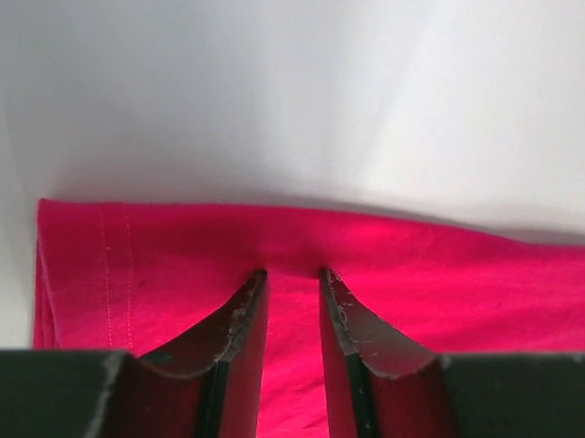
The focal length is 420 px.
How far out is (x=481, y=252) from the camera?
0.546 ft

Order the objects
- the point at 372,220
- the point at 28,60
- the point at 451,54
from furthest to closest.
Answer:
the point at 372,220 → the point at 451,54 → the point at 28,60

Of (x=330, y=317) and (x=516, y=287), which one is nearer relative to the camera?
(x=330, y=317)

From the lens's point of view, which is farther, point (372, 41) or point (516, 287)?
point (516, 287)

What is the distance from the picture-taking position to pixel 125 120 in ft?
0.361

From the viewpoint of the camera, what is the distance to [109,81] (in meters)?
0.104

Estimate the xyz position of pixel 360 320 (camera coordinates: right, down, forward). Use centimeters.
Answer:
(1.5, 2.3, 9.4)

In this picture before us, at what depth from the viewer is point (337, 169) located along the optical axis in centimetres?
13.4

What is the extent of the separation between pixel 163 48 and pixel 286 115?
1.45 inches

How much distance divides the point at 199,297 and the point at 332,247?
0.166 ft

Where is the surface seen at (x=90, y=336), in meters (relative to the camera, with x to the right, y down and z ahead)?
(-0.071, 0.041, 0.144)

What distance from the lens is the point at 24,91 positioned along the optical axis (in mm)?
101

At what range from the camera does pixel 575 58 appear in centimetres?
12.9

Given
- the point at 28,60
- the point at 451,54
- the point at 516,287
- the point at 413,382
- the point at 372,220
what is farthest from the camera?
the point at 516,287

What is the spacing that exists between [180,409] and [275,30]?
92mm

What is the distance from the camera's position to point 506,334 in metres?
0.201

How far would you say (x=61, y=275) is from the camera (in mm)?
129

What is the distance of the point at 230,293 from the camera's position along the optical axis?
14.9 cm

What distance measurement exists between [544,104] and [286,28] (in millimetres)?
92

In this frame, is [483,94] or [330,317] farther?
[483,94]

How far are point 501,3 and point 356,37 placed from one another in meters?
0.043

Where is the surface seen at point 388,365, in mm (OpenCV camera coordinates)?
(15, 23, 66)

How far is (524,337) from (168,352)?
0.195 m
